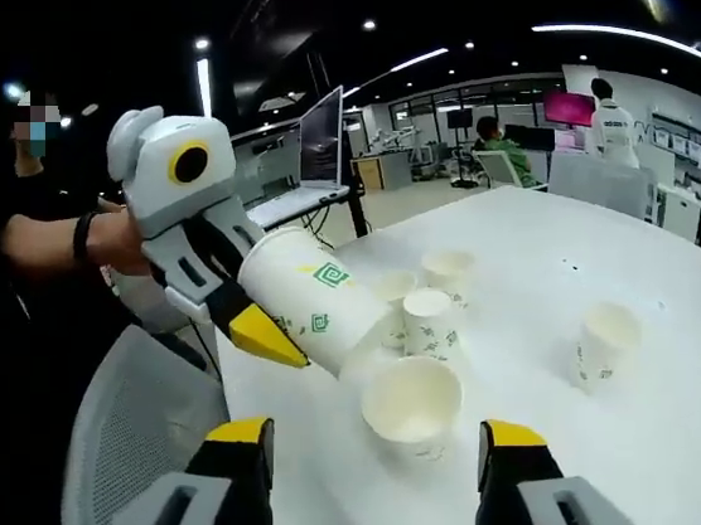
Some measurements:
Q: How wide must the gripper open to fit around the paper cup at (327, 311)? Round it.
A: Around 5 cm, I'd say.
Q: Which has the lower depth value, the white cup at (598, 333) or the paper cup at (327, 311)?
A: Closer: the paper cup
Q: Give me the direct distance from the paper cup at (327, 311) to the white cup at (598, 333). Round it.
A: Around 24 cm, point to point.
